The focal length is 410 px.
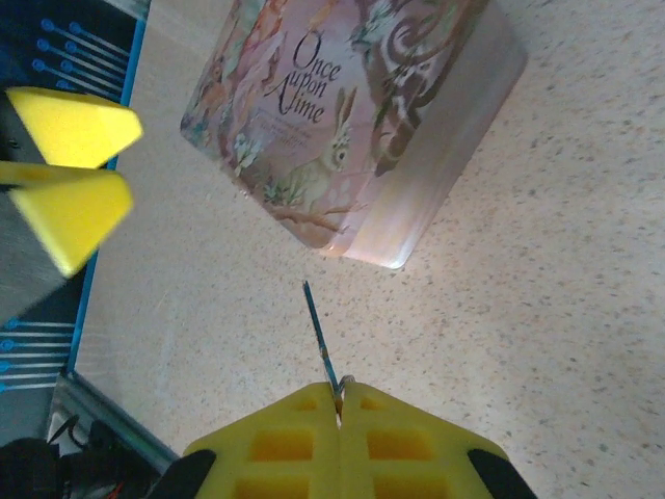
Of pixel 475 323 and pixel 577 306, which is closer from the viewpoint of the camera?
pixel 577 306

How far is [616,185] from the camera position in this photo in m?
0.221

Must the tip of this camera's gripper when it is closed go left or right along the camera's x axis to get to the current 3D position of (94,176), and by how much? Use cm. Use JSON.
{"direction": "left", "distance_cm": 8.9}

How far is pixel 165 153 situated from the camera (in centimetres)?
60.4

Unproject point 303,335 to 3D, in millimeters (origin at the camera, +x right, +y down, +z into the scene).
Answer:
(-26, 71, 356)

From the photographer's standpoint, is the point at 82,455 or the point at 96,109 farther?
the point at 82,455

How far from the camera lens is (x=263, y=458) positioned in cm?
7.1

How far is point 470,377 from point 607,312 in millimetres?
87

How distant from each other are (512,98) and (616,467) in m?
0.221

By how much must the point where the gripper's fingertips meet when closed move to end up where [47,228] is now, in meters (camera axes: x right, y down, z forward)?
(-0.096, -0.043, 0.040)

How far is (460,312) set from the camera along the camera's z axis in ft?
0.876

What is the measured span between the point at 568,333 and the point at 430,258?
3.86 inches

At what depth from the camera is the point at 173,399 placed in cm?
47.8

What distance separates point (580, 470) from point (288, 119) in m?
0.273

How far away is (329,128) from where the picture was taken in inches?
10.03

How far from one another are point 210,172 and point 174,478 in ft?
1.599

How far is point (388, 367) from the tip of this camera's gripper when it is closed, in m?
0.212

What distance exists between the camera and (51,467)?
0.451m

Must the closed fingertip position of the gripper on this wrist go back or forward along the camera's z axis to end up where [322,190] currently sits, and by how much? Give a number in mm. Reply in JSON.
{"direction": "forward", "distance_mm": 156}

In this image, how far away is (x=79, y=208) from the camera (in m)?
0.142

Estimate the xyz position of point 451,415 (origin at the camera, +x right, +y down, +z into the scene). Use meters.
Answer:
(0.075, 0.104, 0.260)

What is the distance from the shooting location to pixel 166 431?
18.75 inches

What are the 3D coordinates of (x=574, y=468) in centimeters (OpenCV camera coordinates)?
(12.7, 11.3, 21.2)

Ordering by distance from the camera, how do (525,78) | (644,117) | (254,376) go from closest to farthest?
(644,117)
(525,78)
(254,376)

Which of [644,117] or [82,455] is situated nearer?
[644,117]

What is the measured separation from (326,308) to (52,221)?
0.770 ft

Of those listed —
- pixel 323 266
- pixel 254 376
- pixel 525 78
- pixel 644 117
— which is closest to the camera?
pixel 644 117
